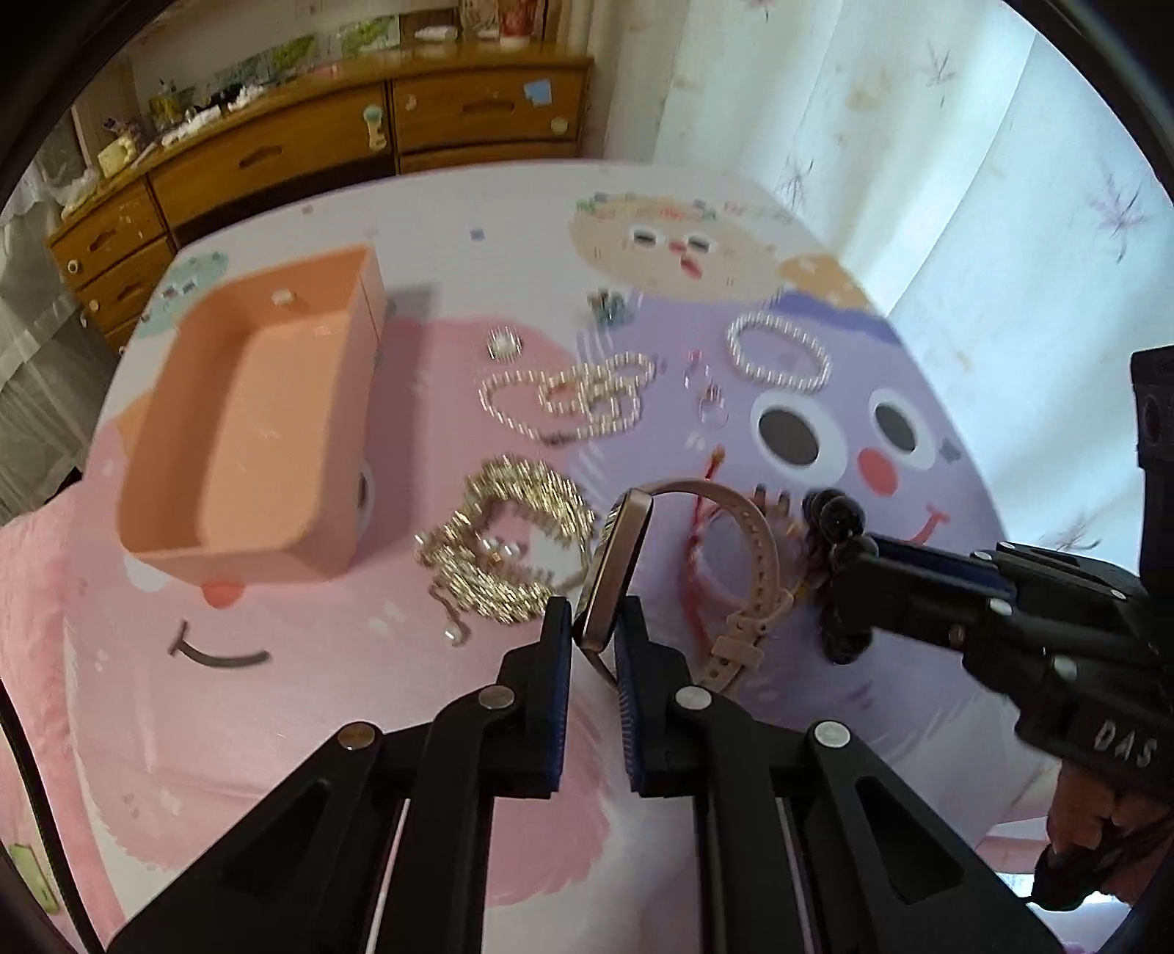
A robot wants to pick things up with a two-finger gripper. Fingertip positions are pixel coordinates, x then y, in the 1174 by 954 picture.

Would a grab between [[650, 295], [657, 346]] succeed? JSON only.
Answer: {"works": false, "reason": "misses"}

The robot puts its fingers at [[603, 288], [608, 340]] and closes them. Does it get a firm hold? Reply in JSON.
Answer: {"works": true}

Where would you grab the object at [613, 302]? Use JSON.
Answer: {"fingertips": [[601, 285], [612, 341]]}

